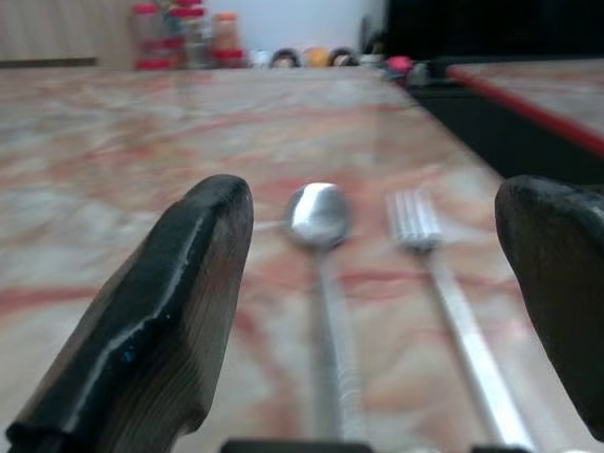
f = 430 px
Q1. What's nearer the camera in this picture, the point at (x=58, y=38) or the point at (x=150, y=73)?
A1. point at (x=150, y=73)

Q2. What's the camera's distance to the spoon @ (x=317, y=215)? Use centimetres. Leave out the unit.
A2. 25.6

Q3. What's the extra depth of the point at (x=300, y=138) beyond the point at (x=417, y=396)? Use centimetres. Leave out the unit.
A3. 28.6

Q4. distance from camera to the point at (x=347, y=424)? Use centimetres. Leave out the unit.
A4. 14.9

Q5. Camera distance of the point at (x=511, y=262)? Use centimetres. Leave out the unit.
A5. 9.8

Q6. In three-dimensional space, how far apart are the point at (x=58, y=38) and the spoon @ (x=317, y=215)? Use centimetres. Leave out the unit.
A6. 116.1

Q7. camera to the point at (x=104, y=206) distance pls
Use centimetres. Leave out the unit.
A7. 31.2

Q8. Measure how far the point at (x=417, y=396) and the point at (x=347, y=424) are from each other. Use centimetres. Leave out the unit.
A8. 2.9

